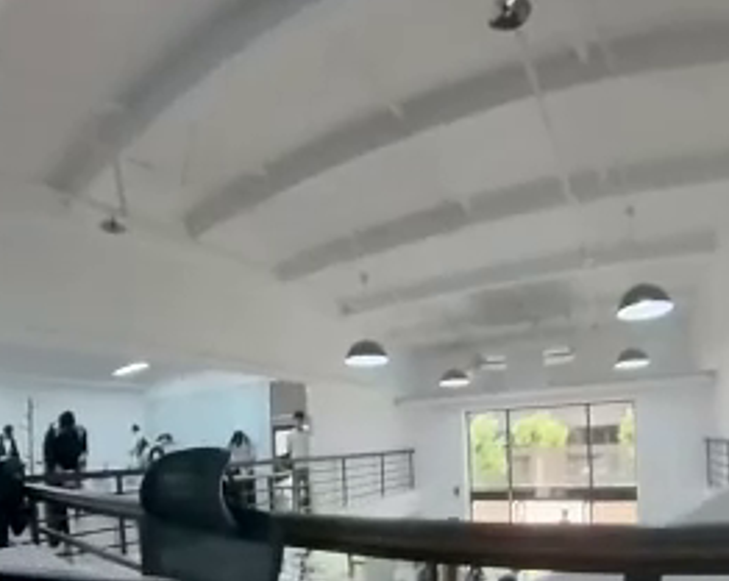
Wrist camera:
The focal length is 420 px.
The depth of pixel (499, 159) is 3.886 meters.
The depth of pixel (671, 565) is 0.424 meters.
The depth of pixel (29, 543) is 1.625 meters.
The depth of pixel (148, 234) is 4.283 meters.
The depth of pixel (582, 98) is 3.047 meters.
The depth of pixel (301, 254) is 5.530 meters.
